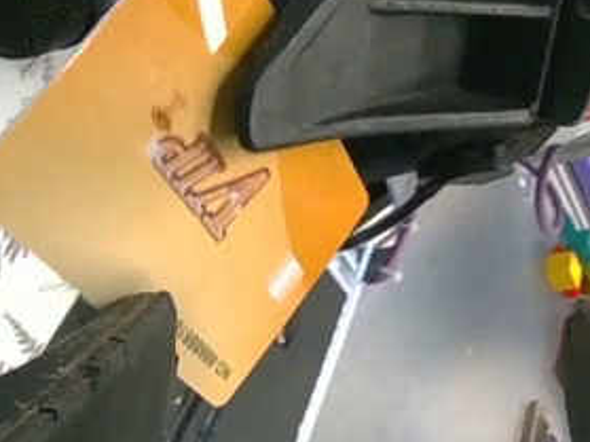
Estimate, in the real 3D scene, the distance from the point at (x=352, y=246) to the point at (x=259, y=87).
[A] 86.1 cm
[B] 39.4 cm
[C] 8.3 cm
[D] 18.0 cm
[B] 39.4 cm
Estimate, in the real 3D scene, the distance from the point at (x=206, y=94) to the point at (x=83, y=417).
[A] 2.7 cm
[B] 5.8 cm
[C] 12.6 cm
[B] 5.8 cm
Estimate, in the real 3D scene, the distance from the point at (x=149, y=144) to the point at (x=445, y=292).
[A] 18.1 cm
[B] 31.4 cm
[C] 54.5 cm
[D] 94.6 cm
[C] 54.5 cm
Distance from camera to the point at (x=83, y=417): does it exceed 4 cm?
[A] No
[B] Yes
[B] Yes
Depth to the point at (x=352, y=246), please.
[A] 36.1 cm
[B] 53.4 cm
[B] 53.4 cm
